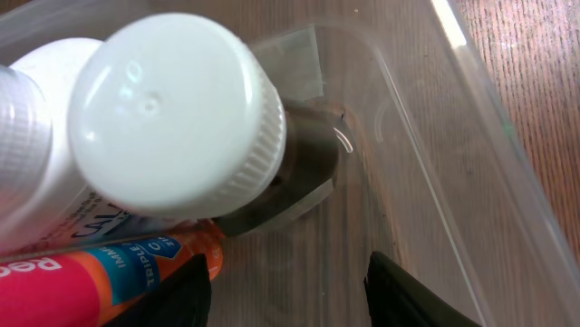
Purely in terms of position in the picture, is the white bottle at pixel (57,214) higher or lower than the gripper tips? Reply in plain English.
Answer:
In the picture, the white bottle at pixel (57,214) appears higher than the gripper tips.
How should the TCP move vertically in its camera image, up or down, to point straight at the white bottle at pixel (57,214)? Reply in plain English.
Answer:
To line up on the white bottle at pixel (57,214), the camera view shows the gripper should go up.
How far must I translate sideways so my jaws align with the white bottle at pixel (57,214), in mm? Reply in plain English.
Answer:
Seen from the wrist camera, the white bottle at pixel (57,214) is offset from the fingertips by 57mm to the left.
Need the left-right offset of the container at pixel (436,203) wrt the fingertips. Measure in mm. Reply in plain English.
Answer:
With respect to the gripper tips, the lateral displacement of the container at pixel (436,203) is 71mm to the right.
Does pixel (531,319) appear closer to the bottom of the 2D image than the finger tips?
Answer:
Yep.
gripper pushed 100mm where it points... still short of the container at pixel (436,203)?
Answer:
Nope.
